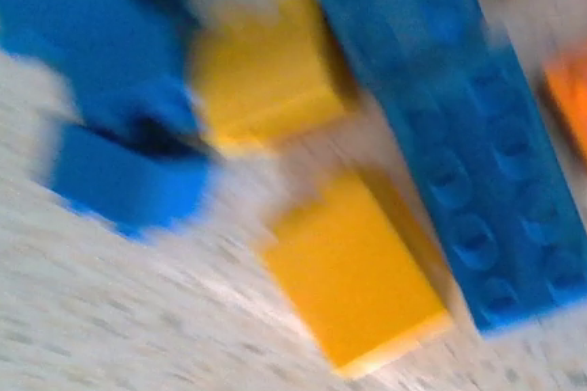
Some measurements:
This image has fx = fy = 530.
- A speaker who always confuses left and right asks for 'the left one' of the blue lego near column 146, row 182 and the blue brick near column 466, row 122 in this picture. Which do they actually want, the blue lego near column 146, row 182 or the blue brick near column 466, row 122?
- the blue brick
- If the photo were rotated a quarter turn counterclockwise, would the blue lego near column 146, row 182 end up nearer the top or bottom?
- bottom
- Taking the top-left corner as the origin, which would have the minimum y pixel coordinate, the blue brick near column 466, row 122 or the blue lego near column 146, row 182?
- the blue brick
